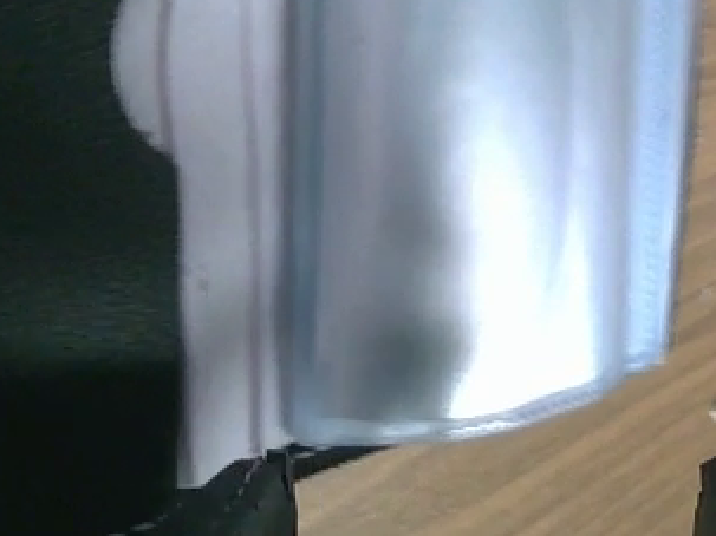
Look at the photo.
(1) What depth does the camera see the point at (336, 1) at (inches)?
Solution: Around 4.1 inches.
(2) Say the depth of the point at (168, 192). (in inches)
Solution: The point at (168, 192) sits about 4.0 inches away.
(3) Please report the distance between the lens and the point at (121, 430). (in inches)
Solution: 4.0 inches or so.
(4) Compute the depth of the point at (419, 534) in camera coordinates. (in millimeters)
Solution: That's 142 millimeters.
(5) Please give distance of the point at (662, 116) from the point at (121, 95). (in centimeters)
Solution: They're about 8.8 centimeters apart.
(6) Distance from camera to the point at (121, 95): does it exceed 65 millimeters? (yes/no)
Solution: Yes.
